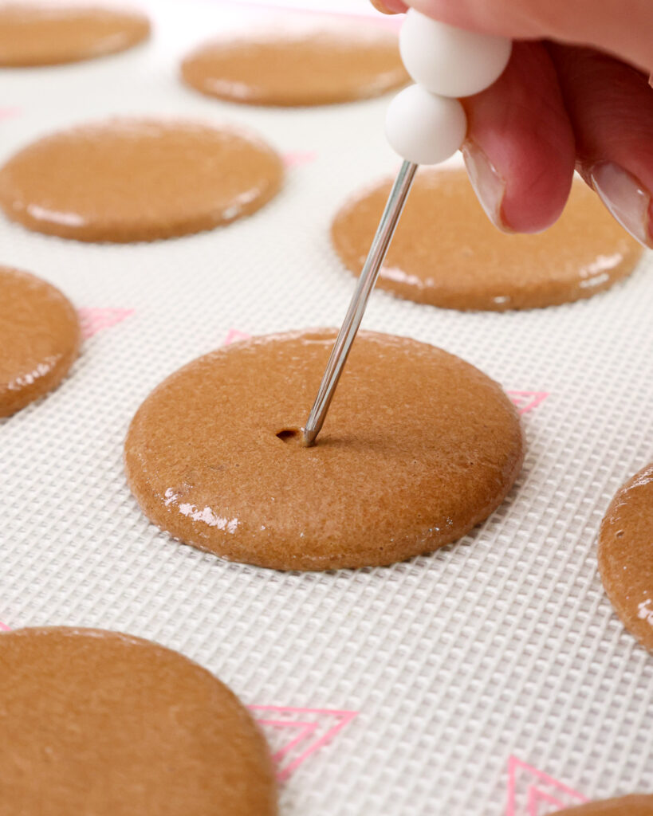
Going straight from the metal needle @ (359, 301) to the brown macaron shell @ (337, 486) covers 20 millimeters.
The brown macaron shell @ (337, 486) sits 156 millimeters from the camera.
